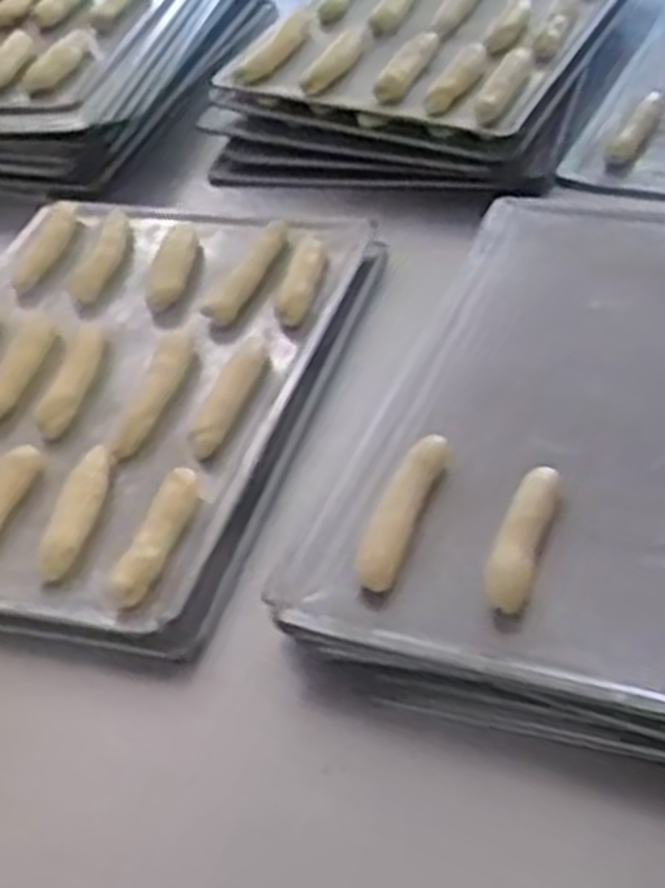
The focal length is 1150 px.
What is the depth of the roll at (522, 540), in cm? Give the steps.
Opposite edges: (542, 466), (497, 611)
Real size ≈ 9.2 cm
Apparent size = √((542 - 497)² + (611 - 466)²) = 152 px
Depth = focal length · real size / apparent size = 1150 · 9.2 / 152 = 69.6 cm
